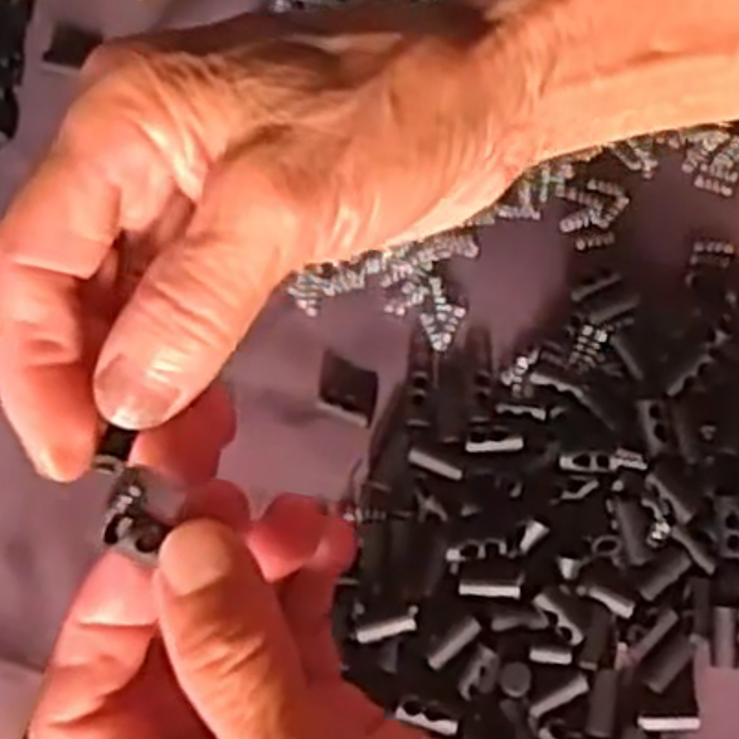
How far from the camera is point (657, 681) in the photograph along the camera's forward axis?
361 mm

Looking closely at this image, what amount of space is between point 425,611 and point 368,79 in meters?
0.19

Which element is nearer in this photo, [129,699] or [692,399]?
[129,699]

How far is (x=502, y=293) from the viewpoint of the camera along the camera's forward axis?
40.5 cm

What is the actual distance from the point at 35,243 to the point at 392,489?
0.590 ft

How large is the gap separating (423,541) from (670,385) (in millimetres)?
90

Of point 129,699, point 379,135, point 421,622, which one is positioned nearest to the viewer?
point 379,135

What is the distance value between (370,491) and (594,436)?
72mm

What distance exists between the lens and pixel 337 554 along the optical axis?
0.27m

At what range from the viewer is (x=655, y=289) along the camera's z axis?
1.302ft

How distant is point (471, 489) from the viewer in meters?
0.38

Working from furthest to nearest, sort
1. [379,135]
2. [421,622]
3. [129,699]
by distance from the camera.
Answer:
[421,622], [129,699], [379,135]

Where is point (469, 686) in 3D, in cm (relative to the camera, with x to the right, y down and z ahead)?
(2.9, 9.0, 35.7)

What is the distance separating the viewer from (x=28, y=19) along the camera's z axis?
1.485 feet

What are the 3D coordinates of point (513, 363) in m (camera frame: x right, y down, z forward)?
(0.047, -0.002, 0.399)

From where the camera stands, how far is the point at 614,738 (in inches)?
14.04

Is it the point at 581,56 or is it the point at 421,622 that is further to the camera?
the point at 421,622

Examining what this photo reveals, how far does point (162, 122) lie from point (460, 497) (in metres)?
0.19

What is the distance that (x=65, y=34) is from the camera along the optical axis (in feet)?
1.47

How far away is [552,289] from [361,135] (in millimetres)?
190

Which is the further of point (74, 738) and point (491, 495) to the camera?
point (491, 495)

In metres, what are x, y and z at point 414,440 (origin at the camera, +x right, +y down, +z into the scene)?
(0.014, 0.022, 0.388)

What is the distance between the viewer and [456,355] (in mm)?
402
